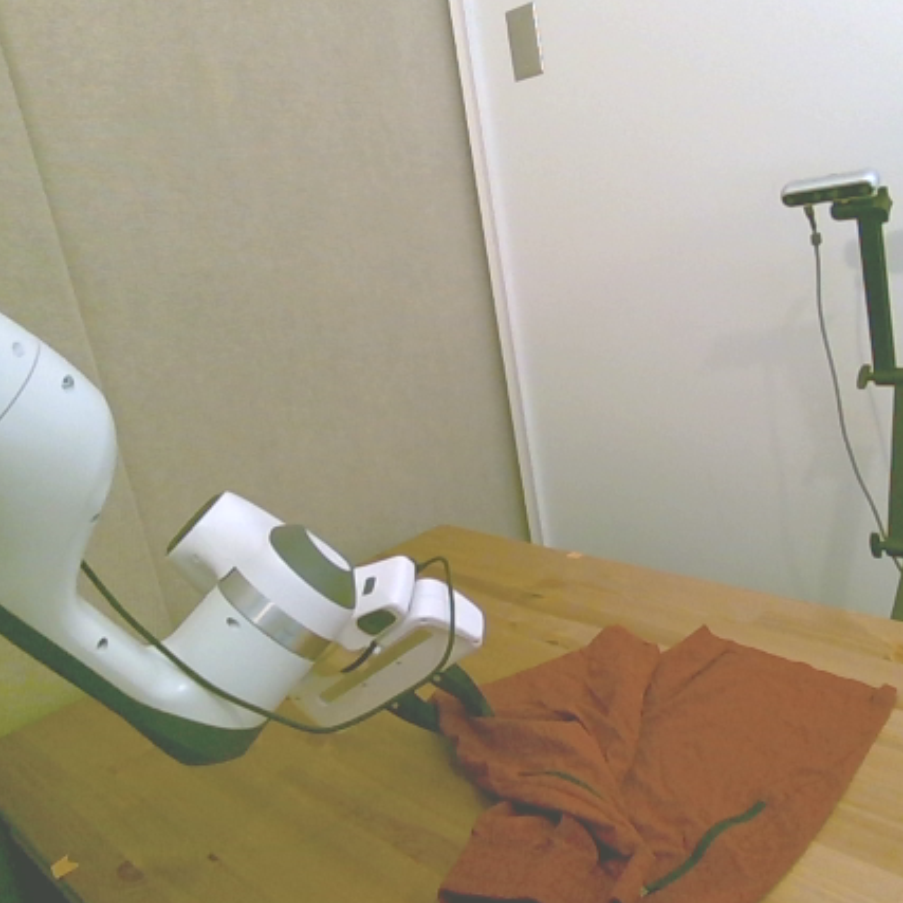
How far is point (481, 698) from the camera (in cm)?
81.4
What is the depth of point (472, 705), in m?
0.803
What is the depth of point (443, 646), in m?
0.749
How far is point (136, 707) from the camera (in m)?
0.560
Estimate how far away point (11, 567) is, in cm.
47.4
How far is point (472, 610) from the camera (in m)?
0.760
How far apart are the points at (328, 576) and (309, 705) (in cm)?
23.4
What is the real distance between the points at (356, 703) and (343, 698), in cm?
1.3
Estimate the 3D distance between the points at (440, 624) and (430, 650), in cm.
3.9
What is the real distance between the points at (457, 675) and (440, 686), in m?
0.018
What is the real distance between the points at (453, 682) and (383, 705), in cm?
7.5
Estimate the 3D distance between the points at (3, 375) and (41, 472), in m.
0.056
